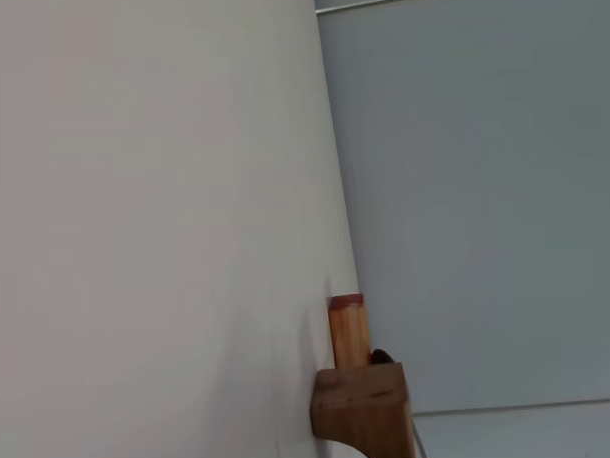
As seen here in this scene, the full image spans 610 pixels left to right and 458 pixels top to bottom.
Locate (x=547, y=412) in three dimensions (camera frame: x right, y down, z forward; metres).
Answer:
(0.248, 0.188, 0.630)

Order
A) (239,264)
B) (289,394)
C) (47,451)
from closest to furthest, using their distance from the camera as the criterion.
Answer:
1. (47,451)
2. (239,264)
3. (289,394)

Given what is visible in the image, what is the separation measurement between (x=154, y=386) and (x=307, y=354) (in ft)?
0.406

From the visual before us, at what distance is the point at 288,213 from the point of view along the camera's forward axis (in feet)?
0.659

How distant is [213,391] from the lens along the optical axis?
9.8 cm

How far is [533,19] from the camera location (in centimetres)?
48.5

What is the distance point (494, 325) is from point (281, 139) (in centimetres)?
45.3

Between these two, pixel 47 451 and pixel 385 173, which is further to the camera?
pixel 385 173

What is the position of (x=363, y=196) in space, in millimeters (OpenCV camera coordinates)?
(53, -30, 554)

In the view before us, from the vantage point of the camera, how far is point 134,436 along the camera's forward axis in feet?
0.230

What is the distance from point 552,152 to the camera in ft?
1.723

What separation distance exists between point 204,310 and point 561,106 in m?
0.483

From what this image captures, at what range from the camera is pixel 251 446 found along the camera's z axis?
11.6 centimetres

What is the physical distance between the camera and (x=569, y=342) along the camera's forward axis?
599 mm

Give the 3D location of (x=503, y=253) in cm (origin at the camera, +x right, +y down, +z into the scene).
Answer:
(18.3, 2.3, 56.7)

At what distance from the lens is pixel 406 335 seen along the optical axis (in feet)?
2.010

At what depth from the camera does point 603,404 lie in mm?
621

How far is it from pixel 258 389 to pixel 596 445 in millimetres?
631

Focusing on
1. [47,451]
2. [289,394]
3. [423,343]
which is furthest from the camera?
[423,343]

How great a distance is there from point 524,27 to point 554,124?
85 millimetres

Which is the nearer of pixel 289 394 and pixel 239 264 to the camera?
pixel 239 264
